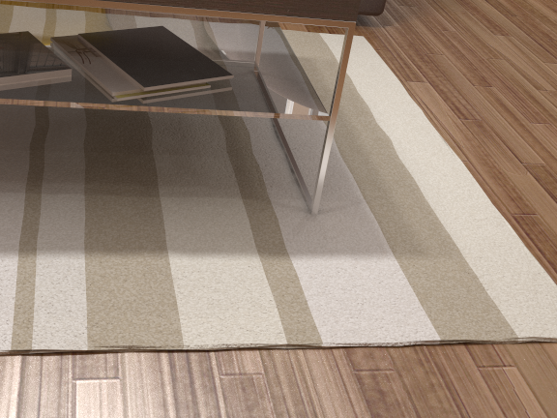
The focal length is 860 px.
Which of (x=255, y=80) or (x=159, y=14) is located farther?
(x=159, y=14)

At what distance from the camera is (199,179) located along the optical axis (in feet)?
7.07

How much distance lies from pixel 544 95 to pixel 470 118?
18.0 inches

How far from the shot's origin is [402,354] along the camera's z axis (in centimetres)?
170

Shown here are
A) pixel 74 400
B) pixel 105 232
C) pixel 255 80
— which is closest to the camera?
pixel 74 400

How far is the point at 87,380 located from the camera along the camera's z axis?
59.8 inches

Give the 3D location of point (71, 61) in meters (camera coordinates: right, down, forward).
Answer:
(-0.48, -0.35, 2.00)

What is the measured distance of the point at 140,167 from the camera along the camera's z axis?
7.10 ft

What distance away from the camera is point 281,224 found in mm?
2029

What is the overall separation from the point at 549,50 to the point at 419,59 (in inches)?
27.5

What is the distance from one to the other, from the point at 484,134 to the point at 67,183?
1.32 meters

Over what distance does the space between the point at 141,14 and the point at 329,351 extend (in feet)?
3.80

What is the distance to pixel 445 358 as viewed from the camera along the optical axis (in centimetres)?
171

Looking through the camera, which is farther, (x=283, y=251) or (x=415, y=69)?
(x=415, y=69)

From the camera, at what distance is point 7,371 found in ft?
4.96

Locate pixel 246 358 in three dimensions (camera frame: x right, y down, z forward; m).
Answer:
(-0.06, 0.28, 1.63)

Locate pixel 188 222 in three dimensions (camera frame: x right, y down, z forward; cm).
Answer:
(-21, 3, 197)

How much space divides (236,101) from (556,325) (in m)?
0.86

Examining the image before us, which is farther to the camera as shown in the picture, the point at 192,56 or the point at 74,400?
the point at 192,56

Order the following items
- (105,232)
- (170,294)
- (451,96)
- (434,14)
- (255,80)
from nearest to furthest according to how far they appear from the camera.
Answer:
(170,294)
(105,232)
(255,80)
(451,96)
(434,14)

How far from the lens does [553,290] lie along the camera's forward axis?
77.3 inches

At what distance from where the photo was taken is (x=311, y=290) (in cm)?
182

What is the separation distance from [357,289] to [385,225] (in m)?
0.29
